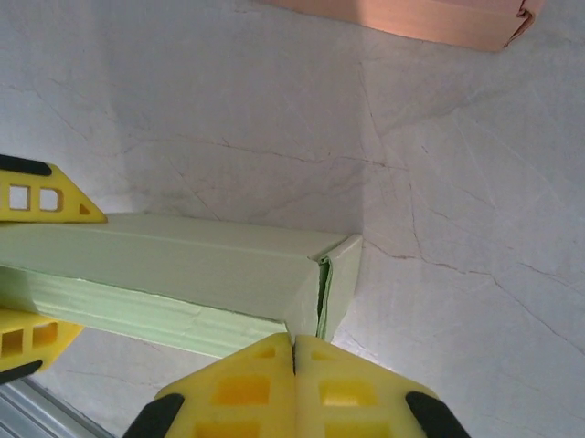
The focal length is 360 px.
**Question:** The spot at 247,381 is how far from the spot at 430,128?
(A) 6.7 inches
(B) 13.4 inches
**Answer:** A

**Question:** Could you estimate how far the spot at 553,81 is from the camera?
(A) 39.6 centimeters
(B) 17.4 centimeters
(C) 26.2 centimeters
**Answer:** B

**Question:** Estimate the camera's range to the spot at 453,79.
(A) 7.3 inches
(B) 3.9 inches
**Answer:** A

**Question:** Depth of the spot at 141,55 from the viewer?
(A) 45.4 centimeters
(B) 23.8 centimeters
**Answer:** B

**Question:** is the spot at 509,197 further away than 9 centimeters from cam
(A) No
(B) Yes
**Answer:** B

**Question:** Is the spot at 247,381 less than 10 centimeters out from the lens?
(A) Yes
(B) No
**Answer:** A

